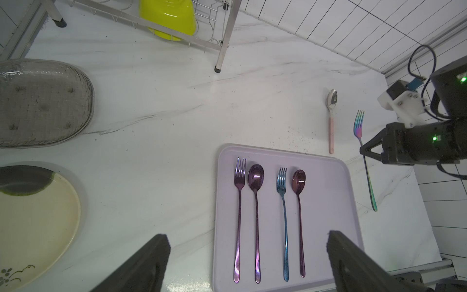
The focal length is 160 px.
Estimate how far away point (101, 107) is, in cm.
30.0
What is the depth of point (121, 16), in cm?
29.4
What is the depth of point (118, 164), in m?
0.285
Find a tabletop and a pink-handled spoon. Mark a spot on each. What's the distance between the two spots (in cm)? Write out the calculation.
Tabletop: at (176, 126), depth: about 34.0 cm
Pink-handled spoon: at (332, 131), depth: about 49.9 cm
Offset in the image plane: about 41.4 cm
Depth offset = 49.9 - 34.0 = 15.9 cm
Total distance = sqrt(offset in the image plane^2 + depth offset^2) = sqrt(41.4^2 + 15.9^2) = 44.3 cm
